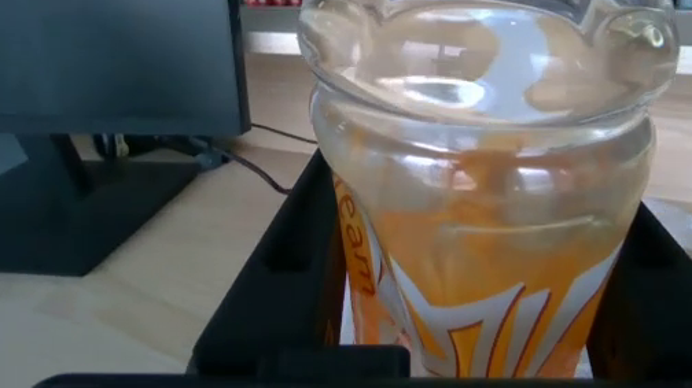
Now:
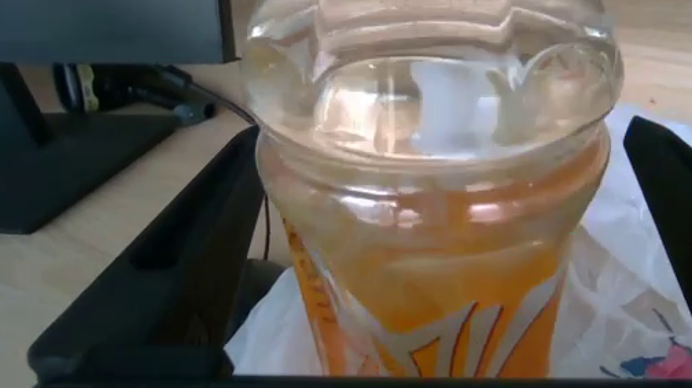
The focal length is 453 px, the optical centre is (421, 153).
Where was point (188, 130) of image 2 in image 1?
[208, 176]
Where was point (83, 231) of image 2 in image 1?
[125, 273]
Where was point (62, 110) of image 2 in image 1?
[98, 158]
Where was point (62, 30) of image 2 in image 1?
[109, 106]
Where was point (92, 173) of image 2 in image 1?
[130, 220]
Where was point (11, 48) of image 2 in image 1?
[67, 120]
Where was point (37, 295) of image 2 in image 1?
[95, 331]
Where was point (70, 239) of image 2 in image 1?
[116, 281]
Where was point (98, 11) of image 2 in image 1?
[139, 91]
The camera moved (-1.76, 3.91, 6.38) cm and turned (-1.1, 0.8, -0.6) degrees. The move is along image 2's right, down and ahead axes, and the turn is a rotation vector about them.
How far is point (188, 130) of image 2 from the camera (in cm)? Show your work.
Match in image 1: (208, 176)
Lens distortion: small
Without the rotation = (208, 176) rotated by (1.1, -0.8, 0.6) degrees = (200, 165)
Disparity in y = 165 - 130 = 35 px
Pixels from centre = 165 - 153 = 12 px
Depth = (focal length · move down - pixels from centre · move ahead) / disparity = (453 · 3.91 - 12 · 6.38) / 35 = (1771.23 - 76.56) / 35 = 1694.67 / 35 = 48.4 cm
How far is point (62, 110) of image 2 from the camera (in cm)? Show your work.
Match in image 1: (98, 158)
Lens distortion: small
Without the rotation = (98, 158) rotated by (1.1, -0.8, 0.6) degrees = (88, 146)
Disparity in y = 146 - 110 = 36 px
Pixels from centre = 146 - 153 = -7 px
Depth = (focal length · move down - pixels from centre · move ahead) / disparity = (453 · 3.91 - (-7) · 6.38) / 36 = (1771.23 - (-44.66)) / 36 = 1815.89 / 36 = 50.4 cm
